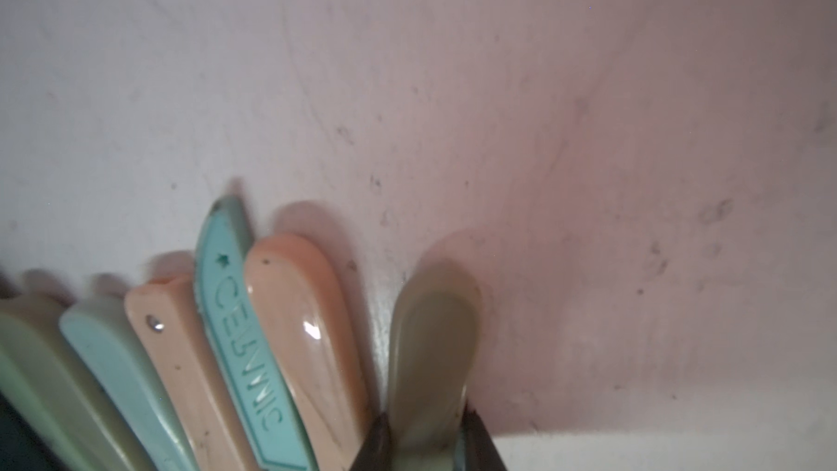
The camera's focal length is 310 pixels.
**Question:** Give the two-axis move, ignoring depth, that centers the gripper on the olive fruit knife at pixel 434,332.
**Answer:** left 0.001 meters, up 0.039 meters

**Question:** Need depth of the olive fruit knife at pixel 434,332 from the camera.
**Answer:** about 0.074 meters

